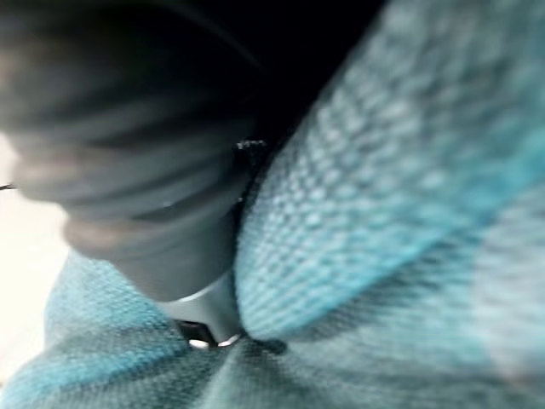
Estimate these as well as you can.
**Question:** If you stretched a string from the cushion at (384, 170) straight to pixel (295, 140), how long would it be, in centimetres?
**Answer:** 1.5 cm

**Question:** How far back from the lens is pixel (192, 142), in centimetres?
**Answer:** 4.2 cm

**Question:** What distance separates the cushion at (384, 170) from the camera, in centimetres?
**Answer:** 3.2 cm

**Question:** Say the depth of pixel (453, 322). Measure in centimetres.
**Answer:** 3.2 cm

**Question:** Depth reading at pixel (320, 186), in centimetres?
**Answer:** 3.8 cm

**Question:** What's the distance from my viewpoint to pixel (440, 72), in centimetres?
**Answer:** 2.7 cm

